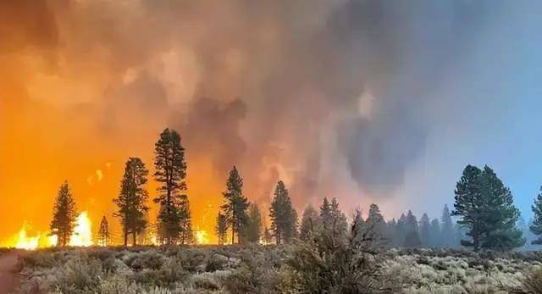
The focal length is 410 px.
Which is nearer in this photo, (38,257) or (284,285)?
(284,285)

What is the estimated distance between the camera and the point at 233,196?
64.8 m

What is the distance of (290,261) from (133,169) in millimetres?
53405

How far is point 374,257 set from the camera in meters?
8.98

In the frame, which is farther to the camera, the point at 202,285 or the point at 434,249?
the point at 434,249

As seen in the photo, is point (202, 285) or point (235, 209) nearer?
point (202, 285)

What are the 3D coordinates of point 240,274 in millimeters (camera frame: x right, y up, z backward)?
(-872, -3686, -11984)

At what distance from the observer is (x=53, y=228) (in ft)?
232

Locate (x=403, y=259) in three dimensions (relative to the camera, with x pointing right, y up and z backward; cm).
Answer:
(801, -681, -2495)

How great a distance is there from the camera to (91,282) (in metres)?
12.1

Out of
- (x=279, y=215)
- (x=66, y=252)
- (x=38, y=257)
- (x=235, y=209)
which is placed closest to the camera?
(x=38, y=257)

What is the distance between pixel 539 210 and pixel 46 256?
6996 cm

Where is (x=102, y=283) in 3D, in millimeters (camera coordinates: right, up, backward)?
(-4083, -3312, -10031)

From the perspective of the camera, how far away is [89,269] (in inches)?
537

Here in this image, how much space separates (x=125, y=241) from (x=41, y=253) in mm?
29407

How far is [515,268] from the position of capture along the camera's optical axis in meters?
26.0

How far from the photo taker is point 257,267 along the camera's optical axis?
1194 centimetres

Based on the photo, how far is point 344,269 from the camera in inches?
339

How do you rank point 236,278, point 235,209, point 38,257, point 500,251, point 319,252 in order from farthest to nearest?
point 235,209, point 500,251, point 38,257, point 236,278, point 319,252

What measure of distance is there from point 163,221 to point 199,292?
133 feet

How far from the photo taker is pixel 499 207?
53.0 meters

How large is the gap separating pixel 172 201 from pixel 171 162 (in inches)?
187

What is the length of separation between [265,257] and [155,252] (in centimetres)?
1466
